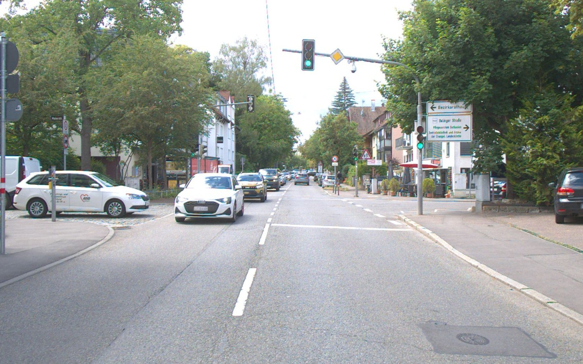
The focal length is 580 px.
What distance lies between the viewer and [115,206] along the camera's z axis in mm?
18824

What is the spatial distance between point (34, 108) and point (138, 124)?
207 inches

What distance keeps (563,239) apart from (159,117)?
19.9m

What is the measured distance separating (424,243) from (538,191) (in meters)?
8.00

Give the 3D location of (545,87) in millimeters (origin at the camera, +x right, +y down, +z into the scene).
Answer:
(9053, -3231, 20260)

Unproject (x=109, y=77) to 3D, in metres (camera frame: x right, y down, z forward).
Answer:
(-9.26, -5.08, 29.73)

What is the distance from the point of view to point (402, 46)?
75.7 ft

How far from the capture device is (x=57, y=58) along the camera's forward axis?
26.2m

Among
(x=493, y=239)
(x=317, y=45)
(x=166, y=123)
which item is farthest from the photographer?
(x=166, y=123)

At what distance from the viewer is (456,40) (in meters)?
19.6

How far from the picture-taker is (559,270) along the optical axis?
938 cm

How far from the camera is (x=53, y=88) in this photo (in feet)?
83.8

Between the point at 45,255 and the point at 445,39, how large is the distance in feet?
46.6

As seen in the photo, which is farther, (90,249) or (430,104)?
(430,104)

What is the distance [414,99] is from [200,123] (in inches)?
563

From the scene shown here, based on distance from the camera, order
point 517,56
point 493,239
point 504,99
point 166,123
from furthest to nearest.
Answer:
point 166,123
point 504,99
point 517,56
point 493,239

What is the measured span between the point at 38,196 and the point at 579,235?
51.9ft

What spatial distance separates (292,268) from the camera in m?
9.47

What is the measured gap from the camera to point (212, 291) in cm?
763

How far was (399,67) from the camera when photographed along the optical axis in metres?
21.9

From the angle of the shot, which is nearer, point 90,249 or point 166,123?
point 90,249

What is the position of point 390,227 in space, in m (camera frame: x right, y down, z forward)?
(2.99, 1.32, 17.44)

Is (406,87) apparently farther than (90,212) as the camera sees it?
Yes
